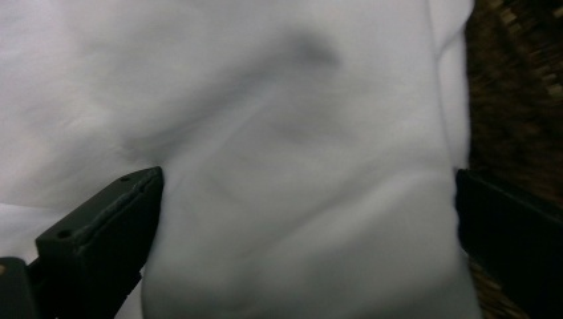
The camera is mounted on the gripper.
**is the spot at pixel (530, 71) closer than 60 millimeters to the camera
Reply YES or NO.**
NO.

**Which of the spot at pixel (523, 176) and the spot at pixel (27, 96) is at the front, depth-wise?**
The spot at pixel (523, 176).

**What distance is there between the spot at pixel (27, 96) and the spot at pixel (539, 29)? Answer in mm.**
199 millimeters.

